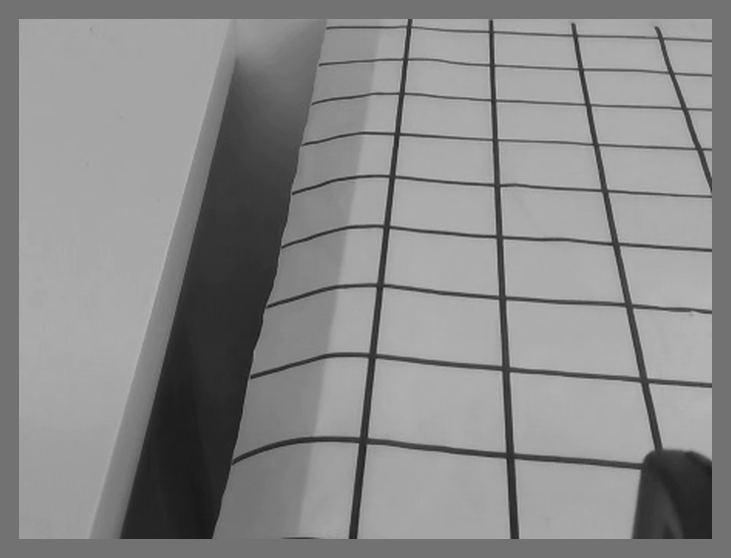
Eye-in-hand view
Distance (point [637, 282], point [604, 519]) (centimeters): 13.3
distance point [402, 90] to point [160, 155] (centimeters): 15.1
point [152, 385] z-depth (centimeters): 37.6
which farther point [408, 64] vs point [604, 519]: point [408, 64]
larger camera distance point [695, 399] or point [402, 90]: point [402, 90]
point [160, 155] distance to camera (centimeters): 47.5
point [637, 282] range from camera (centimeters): 43.0
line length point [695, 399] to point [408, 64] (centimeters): 28.1
